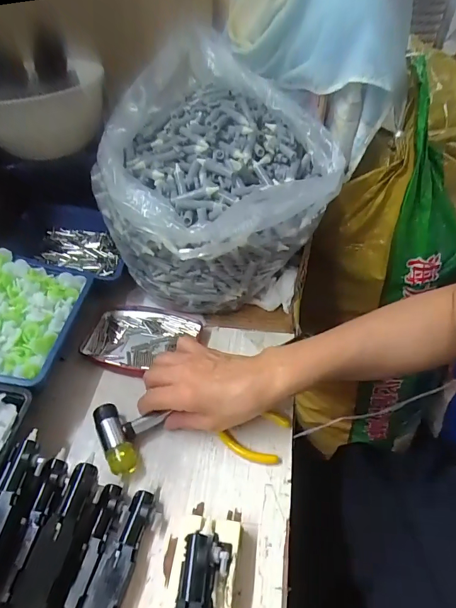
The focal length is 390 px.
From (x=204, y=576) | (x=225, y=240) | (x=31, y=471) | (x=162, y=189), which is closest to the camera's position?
(x=204, y=576)

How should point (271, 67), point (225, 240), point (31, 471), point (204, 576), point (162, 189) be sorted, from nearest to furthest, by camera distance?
point (204, 576), point (31, 471), point (225, 240), point (162, 189), point (271, 67)

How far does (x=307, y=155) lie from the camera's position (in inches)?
16.61

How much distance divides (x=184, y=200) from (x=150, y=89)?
0.164 m

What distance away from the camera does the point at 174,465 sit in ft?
1.143

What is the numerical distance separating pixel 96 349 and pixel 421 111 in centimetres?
40.7

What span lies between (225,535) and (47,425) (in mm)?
212

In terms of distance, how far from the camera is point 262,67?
0.460 metres

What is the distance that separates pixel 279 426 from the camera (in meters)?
0.364

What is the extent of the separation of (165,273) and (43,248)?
186 mm

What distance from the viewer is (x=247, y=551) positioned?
0.300 metres

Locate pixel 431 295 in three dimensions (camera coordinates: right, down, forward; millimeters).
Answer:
(191, -8, 371)

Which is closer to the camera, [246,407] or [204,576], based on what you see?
[204,576]

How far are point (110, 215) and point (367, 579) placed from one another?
17.48 inches

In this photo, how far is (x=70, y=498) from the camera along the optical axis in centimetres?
29.2

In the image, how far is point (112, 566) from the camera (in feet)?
0.923

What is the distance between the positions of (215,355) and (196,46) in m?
0.336

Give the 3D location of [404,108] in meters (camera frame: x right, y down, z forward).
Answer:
(0.176, -0.196, 0.397)

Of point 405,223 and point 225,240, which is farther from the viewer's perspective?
point 405,223

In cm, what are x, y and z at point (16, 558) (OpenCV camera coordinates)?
(-14.5, 17.4, 26.8)

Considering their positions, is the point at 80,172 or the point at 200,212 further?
the point at 80,172

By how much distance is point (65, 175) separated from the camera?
490 mm

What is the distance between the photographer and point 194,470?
0.345 m
